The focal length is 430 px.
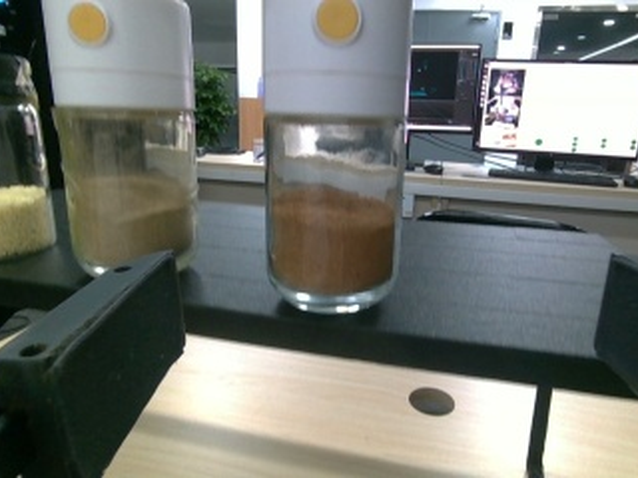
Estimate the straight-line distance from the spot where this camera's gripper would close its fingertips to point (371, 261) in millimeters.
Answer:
64

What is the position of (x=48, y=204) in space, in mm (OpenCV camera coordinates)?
(-158, -21, 264)

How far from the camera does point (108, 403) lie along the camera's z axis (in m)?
0.071

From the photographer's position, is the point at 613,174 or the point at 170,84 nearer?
the point at 170,84

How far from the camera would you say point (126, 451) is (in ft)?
1.321

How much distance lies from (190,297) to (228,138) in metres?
4.789

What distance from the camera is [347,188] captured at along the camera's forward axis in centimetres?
16.3

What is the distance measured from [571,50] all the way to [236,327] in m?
4.652

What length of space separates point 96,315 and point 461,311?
6.08 inches

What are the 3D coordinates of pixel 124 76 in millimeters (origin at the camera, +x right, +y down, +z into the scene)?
(-79, -66, 181)

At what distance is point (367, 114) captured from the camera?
0.507 ft

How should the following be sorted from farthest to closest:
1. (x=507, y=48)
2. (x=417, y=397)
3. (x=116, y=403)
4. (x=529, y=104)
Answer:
1. (x=507, y=48)
2. (x=529, y=104)
3. (x=417, y=397)
4. (x=116, y=403)

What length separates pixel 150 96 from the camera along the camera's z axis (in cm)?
18.8

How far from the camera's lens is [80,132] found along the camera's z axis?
0.188m

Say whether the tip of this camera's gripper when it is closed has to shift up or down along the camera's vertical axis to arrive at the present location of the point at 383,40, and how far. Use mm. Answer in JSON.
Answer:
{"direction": "up", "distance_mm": 75}

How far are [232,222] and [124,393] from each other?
26.7cm

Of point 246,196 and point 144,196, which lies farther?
point 246,196

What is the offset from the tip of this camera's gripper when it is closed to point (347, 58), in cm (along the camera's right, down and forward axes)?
(-0.6, -6.8, 3.5)

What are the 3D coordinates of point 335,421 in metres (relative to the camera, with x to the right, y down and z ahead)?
(0.018, 0.185, 0.437)

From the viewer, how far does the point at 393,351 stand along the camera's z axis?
0.562 ft

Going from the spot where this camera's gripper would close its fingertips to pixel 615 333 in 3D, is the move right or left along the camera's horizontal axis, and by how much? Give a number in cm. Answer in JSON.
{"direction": "right", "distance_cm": 4.6}

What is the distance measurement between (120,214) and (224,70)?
5.165 meters

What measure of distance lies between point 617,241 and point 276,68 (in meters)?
1.583

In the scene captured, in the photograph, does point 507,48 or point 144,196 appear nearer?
point 144,196

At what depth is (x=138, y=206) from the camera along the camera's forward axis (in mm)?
200

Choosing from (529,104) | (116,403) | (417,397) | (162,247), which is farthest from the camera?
(529,104)

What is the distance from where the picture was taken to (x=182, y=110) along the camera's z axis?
20.1 centimetres
